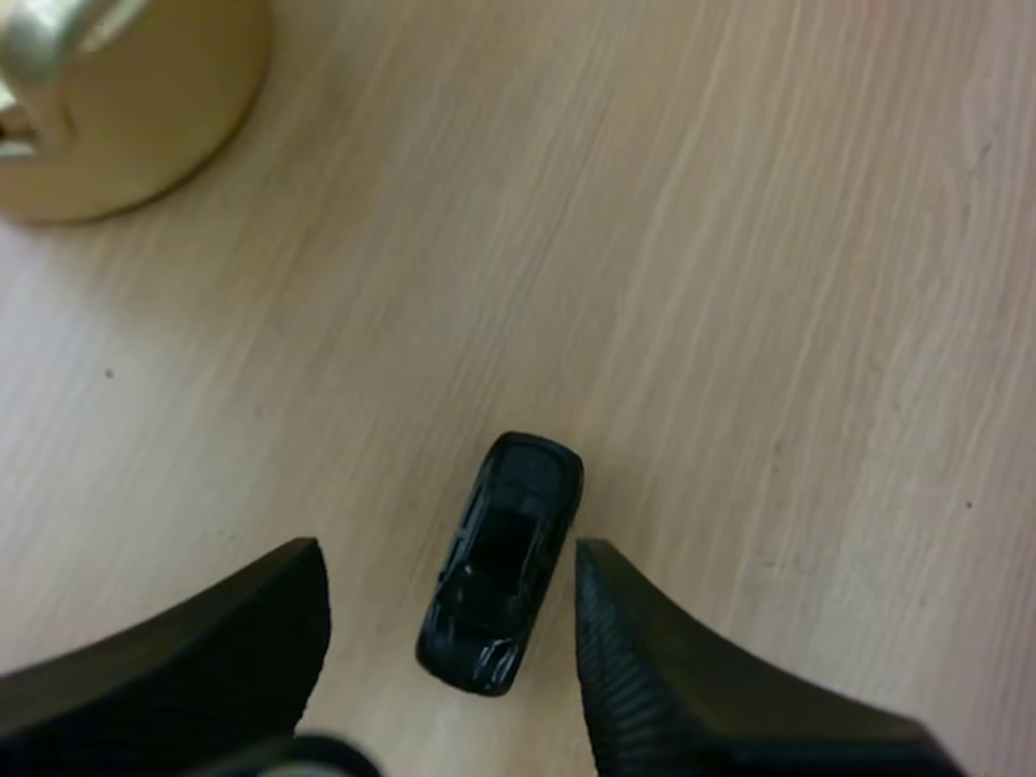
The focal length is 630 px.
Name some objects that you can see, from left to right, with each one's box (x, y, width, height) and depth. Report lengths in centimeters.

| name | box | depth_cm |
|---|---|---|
| gold metal mug | [0, 0, 272, 220] | 15.6 |
| black toy car | [416, 432, 167, 264] | 15.8 |

